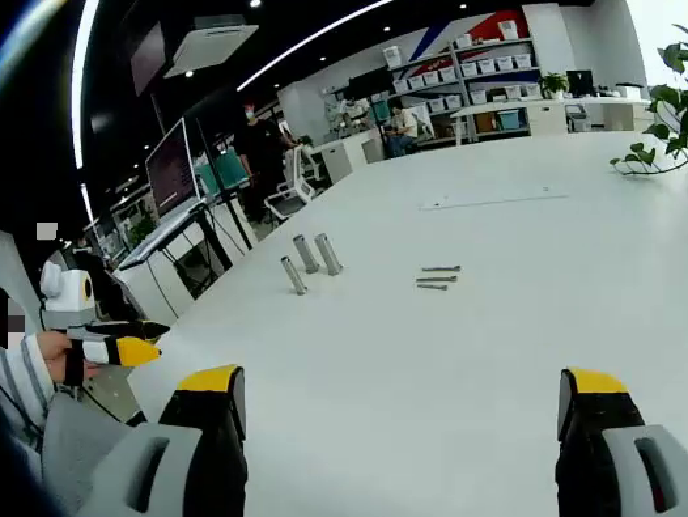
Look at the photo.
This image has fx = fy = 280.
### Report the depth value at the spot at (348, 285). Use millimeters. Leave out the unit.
380

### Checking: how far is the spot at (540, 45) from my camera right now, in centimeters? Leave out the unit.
277.6

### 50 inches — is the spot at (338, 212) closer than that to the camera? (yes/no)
yes

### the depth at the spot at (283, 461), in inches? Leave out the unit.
7.3

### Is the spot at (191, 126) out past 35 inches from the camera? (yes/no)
yes

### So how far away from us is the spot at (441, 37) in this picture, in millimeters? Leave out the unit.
3775

